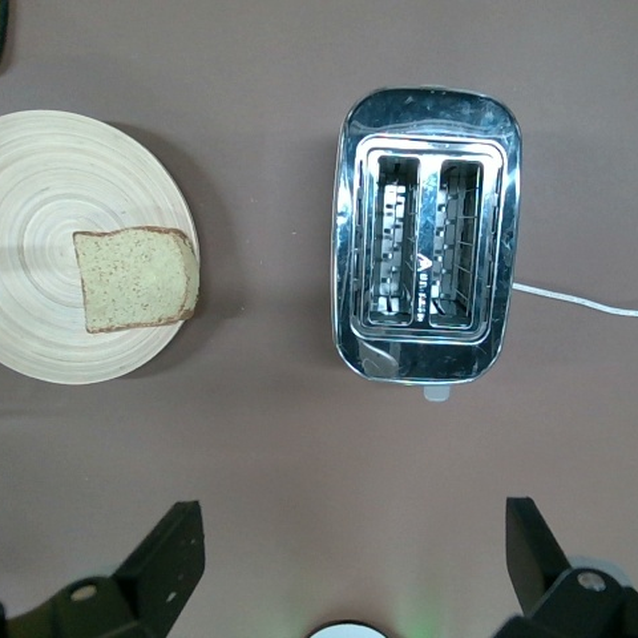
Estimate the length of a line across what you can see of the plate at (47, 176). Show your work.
Actual span ~ 29.8 cm
Edge pixels: (79, 116), (79, 383)
Span in the image = 383 - 116 = 267 px
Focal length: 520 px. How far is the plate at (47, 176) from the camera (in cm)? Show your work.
Depth = focal length * actual span / span in the image = 520 * 29.8 / 267 = 58.0 cm
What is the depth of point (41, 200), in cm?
57.9
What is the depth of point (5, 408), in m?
0.641
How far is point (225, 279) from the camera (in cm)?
61.5
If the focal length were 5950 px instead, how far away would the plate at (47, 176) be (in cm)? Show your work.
Depth = focal length * actual span / span in the image = 5950 * 29.8 / 267 = 664.1 cm
